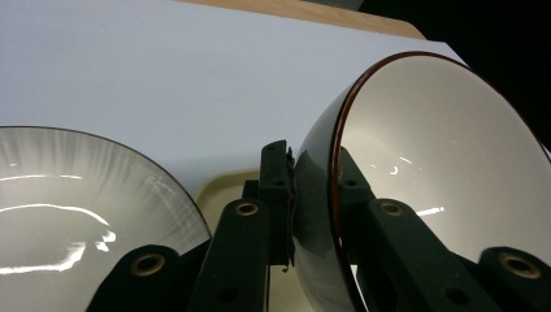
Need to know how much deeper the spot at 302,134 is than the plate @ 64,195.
11.2 cm.
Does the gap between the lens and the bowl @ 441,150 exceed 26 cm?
No.
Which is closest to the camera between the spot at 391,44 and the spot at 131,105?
The spot at 131,105.
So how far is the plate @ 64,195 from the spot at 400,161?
19.7 cm.
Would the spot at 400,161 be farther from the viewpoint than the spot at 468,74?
Yes.
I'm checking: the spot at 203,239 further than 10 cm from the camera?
Yes.
